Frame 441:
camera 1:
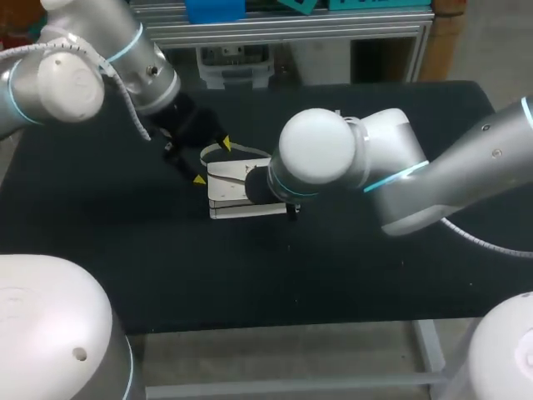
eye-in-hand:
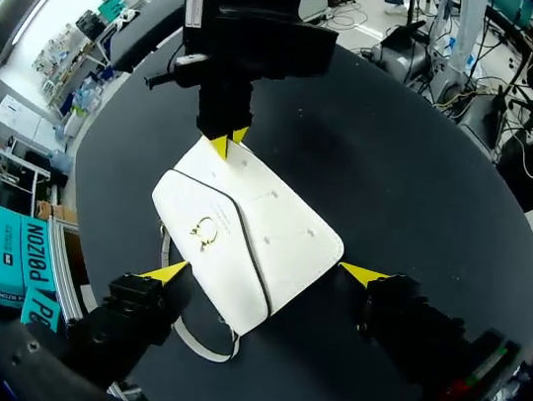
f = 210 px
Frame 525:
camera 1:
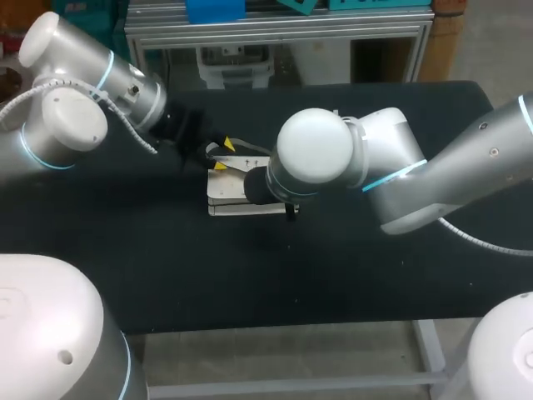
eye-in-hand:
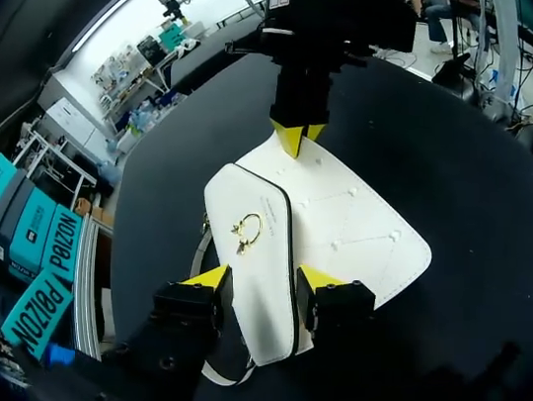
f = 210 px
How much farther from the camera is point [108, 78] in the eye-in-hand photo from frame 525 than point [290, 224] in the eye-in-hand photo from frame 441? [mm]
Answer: 3039
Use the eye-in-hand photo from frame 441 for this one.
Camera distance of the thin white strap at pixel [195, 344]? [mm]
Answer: 216
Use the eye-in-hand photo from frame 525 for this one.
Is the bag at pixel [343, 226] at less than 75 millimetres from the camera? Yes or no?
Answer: No.
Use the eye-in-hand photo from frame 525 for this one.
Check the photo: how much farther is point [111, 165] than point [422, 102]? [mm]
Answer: 2601
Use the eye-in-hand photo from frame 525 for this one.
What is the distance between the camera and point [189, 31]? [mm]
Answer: 3101
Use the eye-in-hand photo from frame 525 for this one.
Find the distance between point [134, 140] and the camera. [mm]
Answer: 3345
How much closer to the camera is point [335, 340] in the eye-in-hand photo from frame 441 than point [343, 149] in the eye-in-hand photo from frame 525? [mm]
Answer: 54
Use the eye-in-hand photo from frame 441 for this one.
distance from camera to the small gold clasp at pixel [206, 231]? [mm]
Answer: 194
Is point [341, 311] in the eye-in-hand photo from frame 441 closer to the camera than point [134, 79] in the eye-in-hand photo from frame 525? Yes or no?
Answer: Yes.
